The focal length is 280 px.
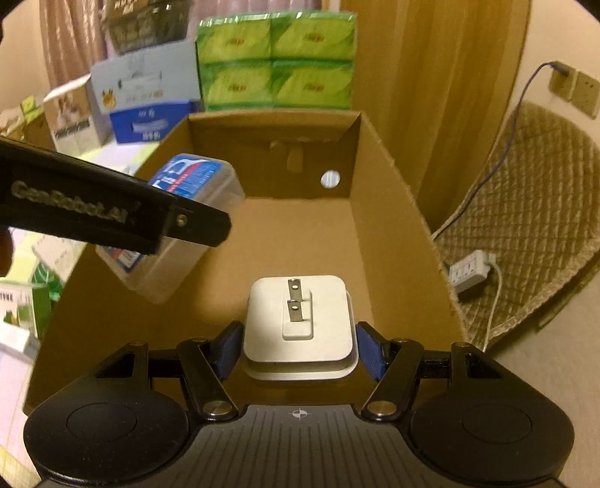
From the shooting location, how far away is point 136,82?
40.7 centimetres

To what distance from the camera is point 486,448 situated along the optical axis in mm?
37

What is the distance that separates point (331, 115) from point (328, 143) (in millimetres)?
38

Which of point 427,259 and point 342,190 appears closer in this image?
point 427,259

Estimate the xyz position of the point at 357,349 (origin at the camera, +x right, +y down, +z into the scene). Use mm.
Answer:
(26, 41, 121)

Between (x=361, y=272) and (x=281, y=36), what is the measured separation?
0.377m

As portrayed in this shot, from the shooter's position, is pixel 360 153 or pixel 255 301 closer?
pixel 255 301

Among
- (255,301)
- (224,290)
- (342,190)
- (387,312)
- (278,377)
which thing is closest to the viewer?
(278,377)

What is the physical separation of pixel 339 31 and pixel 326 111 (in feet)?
0.597

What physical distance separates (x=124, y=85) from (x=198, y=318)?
50.9 cm

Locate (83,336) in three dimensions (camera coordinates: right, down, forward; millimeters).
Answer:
(-138, 49, 135)

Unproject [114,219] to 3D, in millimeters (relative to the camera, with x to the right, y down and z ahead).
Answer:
(-49, -11, 63)

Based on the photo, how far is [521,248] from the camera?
1.528 feet

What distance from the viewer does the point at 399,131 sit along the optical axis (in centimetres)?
65.9

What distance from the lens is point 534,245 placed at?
1.397 ft

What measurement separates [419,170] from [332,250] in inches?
23.07

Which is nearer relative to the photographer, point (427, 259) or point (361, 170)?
point (427, 259)

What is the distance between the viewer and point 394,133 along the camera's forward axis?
2.182ft

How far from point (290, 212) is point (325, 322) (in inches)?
10.01

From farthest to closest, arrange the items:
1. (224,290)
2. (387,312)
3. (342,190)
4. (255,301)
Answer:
(342,190) > (224,290) > (387,312) > (255,301)

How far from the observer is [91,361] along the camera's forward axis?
0.138 meters

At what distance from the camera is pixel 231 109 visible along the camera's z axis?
440 mm

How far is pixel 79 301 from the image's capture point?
0.135m
